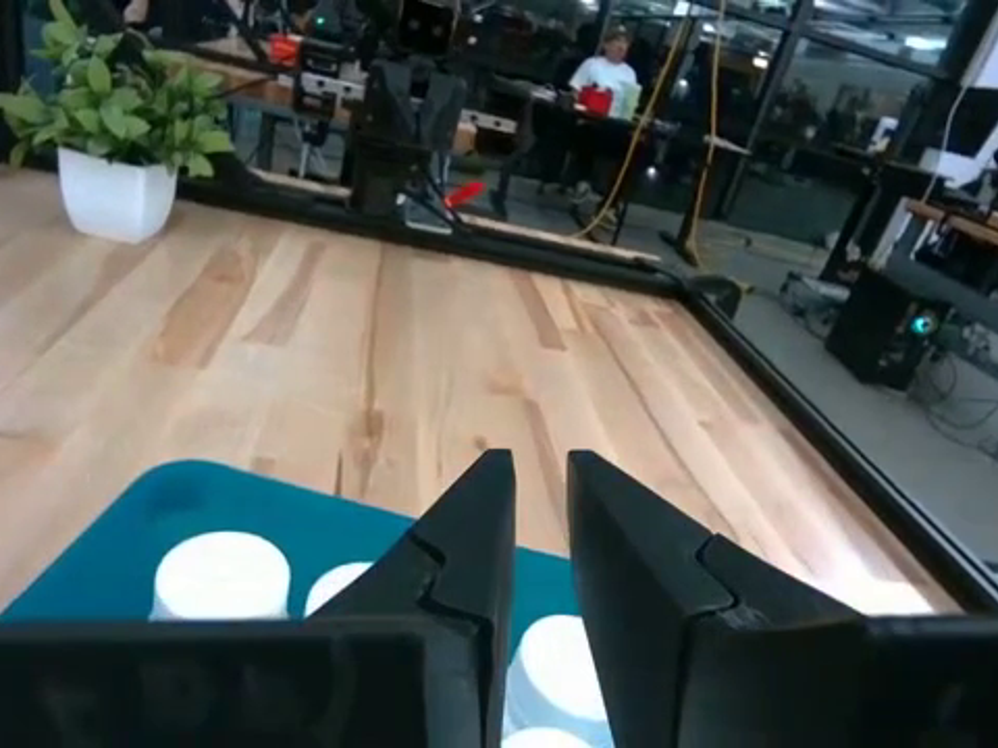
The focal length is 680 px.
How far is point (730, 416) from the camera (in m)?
0.537
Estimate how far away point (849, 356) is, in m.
3.266
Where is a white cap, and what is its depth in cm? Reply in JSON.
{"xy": [225, 572], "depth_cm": 18.0}
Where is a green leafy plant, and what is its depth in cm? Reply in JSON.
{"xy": [136, 111], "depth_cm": 48.3}
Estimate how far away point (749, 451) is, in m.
0.490
